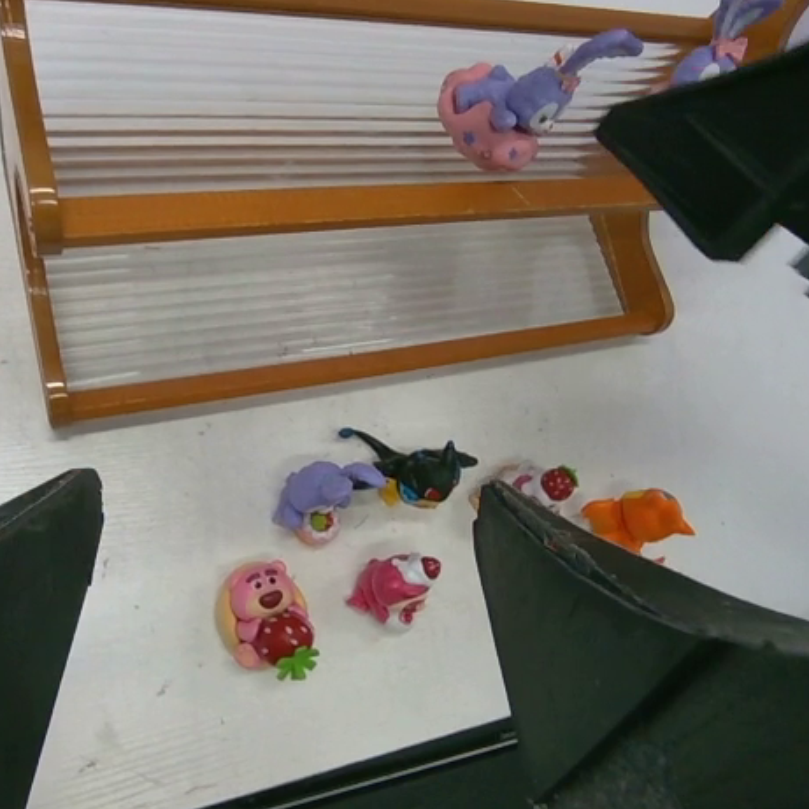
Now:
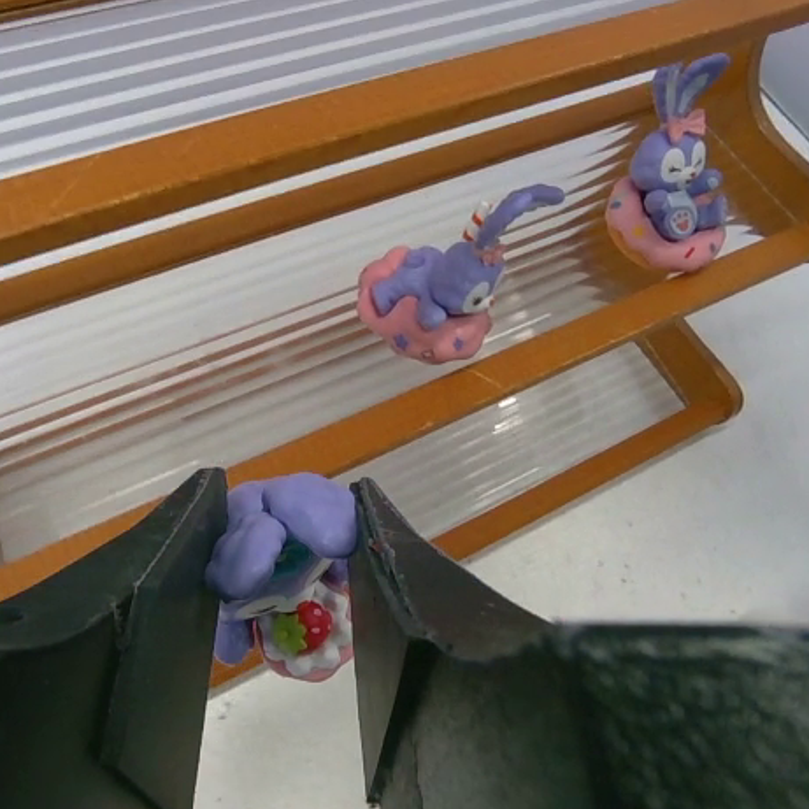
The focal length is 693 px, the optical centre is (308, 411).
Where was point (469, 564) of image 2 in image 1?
[429, 377]
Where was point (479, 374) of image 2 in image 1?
[515, 190]
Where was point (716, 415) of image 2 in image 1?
[647, 326]
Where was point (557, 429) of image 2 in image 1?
[523, 299]
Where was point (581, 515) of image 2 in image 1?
[523, 370]
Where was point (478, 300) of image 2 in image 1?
[543, 119]
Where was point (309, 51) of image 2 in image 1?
out of view
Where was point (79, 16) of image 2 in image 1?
out of view
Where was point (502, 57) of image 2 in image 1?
out of view
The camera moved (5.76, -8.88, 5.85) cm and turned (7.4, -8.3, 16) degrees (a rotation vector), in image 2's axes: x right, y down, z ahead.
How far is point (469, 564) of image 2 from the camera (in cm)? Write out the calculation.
Match in image 1: (429, 377)
Lens distortion: small
Corrected for the turn = (429, 377) rotated by (-7.4, 8.3, -16) degrees = (532, 418)
Shift in y = 418 - 564 = -146 px
Pixels from centre = 418 - 411 = 7 px
Depth = (focal length · move down - pixels from centre · move ahead) / shift = (693 · (-8.88) - 7 · 5.85) / (-146) = (-6153.84 - 40.95) / (-146) = -6194.79 / (-146) = 42.4 cm
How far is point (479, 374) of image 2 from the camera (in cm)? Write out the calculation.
Match in image 1: (515, 190)
Lens distortion: small
Corrected for the turn = (515, 190) rotated by (-7.4, 8.3, -16) degrees = (559, 214)
Shift in y = 214 - 374 = -160 px
Pixels from centre = 214 - 411 = -197 px
Depth = (focal length · move down - pixels from centre · move ahead) / shift = (693 · (-8.88) - (-197) · 5.85) / (-160) = (-6153.84 - (-1152.45)) / (-160) = -5001.39 / (-160) = 31.3 cm
